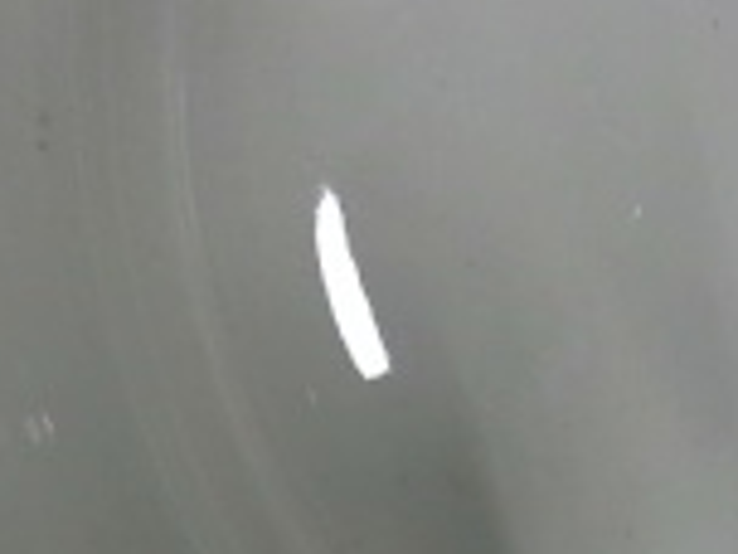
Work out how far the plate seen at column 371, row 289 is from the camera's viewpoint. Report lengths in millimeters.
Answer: 107 millimeters
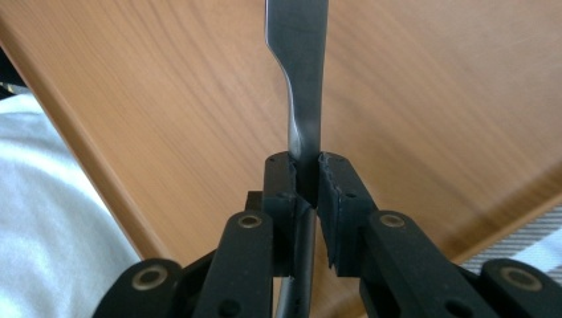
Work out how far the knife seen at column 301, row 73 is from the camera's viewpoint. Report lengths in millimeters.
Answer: 87 millimeters
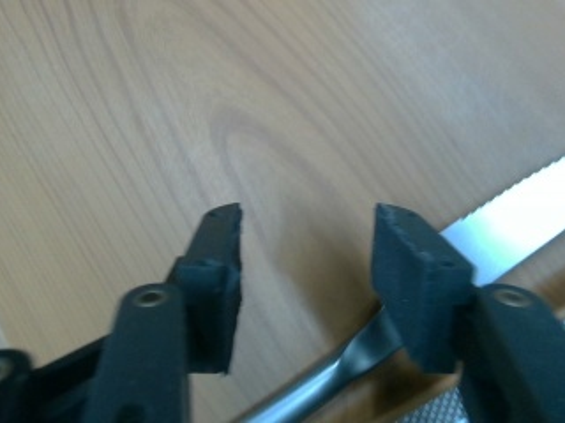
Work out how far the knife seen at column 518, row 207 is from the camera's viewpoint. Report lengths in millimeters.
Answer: 113 millimeters
